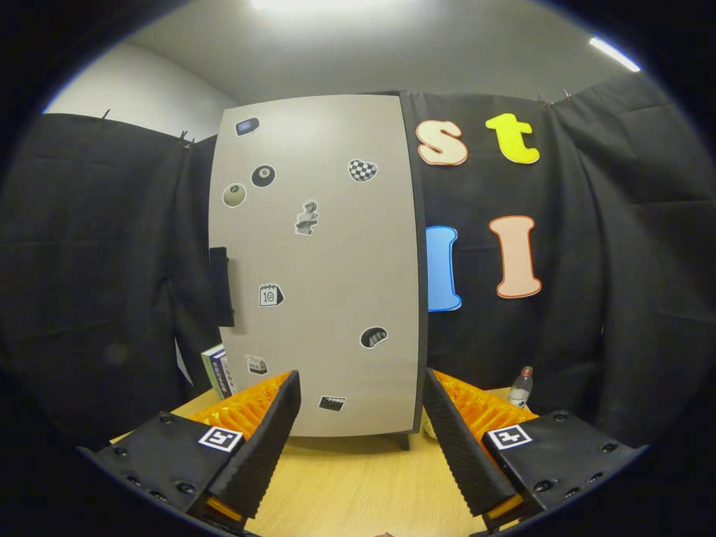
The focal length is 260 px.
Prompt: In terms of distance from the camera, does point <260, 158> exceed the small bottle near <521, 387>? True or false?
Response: false

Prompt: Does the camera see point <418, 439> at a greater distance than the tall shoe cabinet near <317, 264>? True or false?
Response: true

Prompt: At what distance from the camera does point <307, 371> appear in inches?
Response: 15.0 inches

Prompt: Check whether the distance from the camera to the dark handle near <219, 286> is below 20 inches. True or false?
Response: true

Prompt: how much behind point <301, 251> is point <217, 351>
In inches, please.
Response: 8.8 inches

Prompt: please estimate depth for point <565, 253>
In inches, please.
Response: 27.3 inches

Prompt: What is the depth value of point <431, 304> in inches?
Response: 33.4 inches

